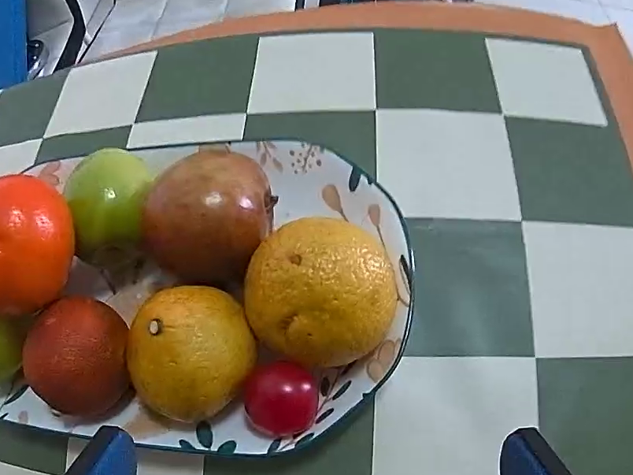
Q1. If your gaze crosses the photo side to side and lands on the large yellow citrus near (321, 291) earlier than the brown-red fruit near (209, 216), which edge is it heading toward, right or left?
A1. left

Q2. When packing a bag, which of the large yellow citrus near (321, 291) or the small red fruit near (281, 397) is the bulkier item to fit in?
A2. the large yellow citrus

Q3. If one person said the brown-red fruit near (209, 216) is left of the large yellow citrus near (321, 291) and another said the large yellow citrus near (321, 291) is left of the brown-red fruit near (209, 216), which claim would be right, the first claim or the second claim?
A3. the first claim

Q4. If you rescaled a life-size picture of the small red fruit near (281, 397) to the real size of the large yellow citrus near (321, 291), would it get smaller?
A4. no

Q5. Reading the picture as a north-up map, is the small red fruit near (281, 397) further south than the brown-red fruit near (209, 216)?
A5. yes

